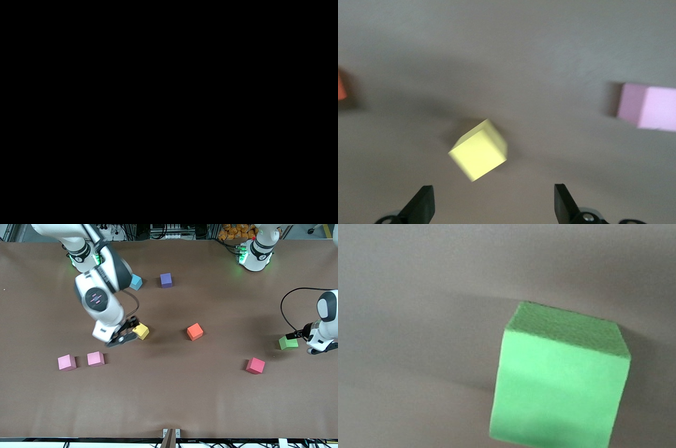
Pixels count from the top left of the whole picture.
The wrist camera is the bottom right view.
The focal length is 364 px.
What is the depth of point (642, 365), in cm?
22.8
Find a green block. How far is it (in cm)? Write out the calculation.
Position in the image: (559, 385)
Endpoints: (498, 367), (621, 395)
Size in the image = √((621 - 498)² + (395 - 367)²) = 126 px
Physical size ≈ 6.0 cm
Depth = focal length × physical size / size in the image = 364 × 6.0 / 126 = 17.3 cm
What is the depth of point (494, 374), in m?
0.239
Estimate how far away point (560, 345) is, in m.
0.166
